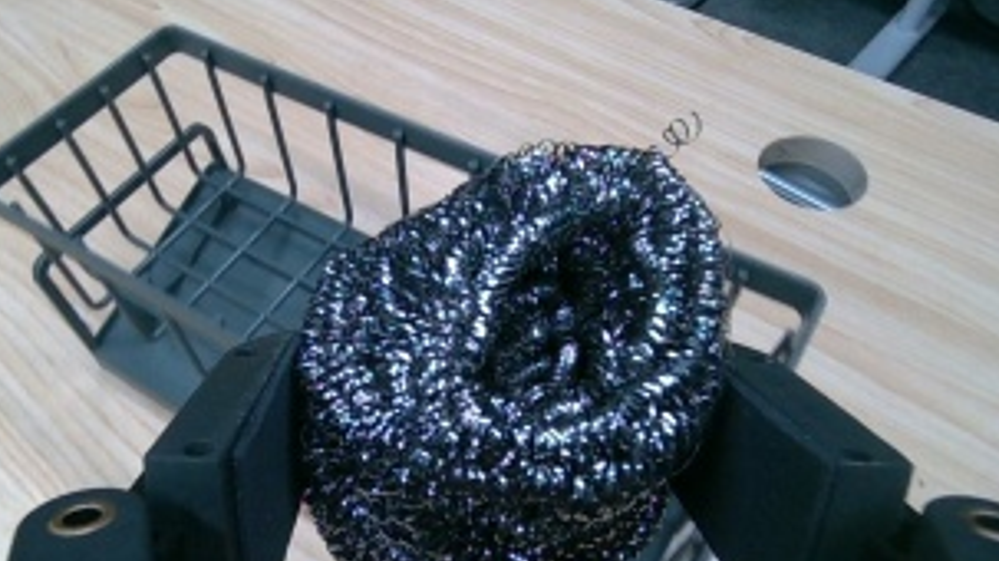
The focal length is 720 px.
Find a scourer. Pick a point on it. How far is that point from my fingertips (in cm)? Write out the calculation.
Where the fingertips would meet: at (490, 404), depth ≈ 11.2 cm
Scourer: at (515, 341), depth ≈ 7.9 cm
Ahead = object depth − fingertip depth = 7.9 − 11.2 = -3.3 cm
Right of the fingertips ≈ 0.0 cm
Down from the fingertips ≈ -0.9 cm
Distance = √(ahead² + right² + down²) = √((-3.3)² + 0.0² + (-0.9)²) = 3.4 cm
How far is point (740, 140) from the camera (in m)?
0.35
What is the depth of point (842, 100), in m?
0.37
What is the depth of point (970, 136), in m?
0.35
